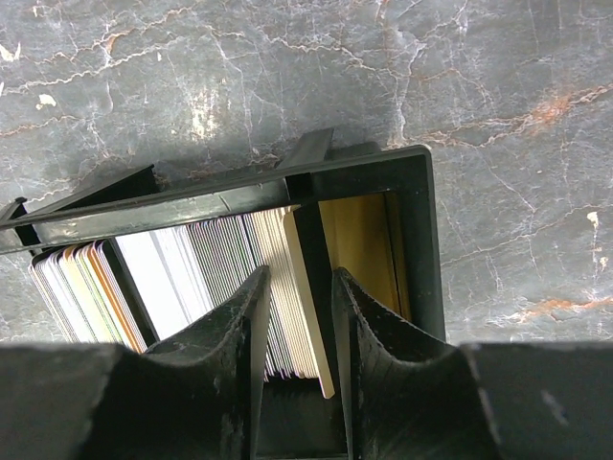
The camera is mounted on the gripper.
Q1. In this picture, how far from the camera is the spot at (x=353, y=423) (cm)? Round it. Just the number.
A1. 9

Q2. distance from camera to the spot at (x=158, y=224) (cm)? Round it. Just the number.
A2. 11

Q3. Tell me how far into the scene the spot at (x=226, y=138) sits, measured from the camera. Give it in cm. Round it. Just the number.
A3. 18

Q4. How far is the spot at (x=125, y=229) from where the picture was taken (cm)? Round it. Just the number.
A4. 11

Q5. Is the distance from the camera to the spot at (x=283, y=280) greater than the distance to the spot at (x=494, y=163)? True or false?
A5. False

